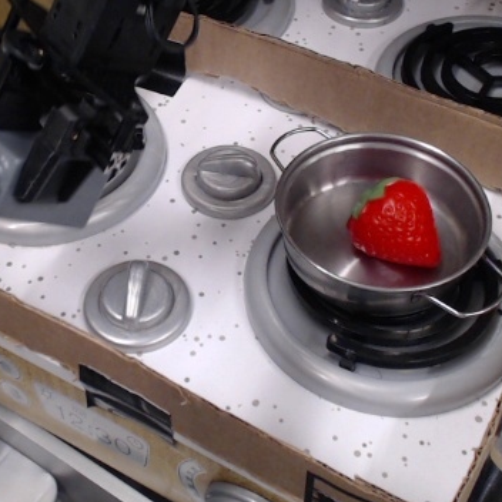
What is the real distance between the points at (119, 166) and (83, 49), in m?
0.05
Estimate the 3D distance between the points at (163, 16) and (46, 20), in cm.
4.9
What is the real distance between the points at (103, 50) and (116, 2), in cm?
2.2
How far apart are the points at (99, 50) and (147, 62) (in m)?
0.03
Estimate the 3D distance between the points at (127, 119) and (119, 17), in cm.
4.4
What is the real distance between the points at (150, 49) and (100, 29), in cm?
3.2
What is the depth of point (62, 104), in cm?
36.4
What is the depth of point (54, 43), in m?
0.36
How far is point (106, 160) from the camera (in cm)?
34.5
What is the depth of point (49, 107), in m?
0.37
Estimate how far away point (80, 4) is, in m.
0.35
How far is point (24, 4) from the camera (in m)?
0.38
